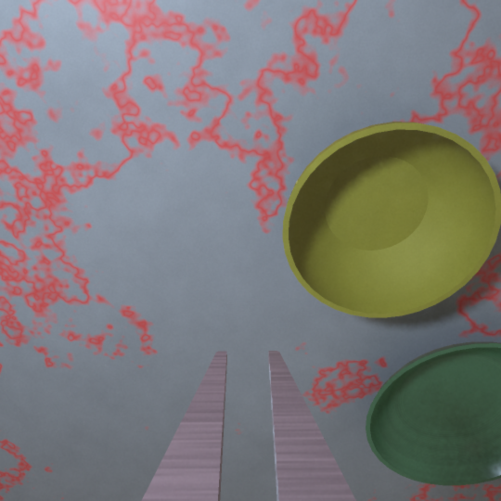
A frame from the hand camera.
**How far would my fingertips travel in a straight line to get to the bowl at (469, 413)? [millimetres]**
272mm

**How far would my fingertips travel in a straight line to get to the bowl at (391, 219)? [millimetres]**
162mm

**How far would my fingertips travel in a straight line to get to the spot at (35, 274)? [millimetres]**
213mm

**How far would my fingertips travel in a straight line to get to the spot at (412, 424)? [millimetres]**
259mm

**How far would my fingertips travel in a straight line to get to the spot at (53, 40)? [millimetres]**
192mm

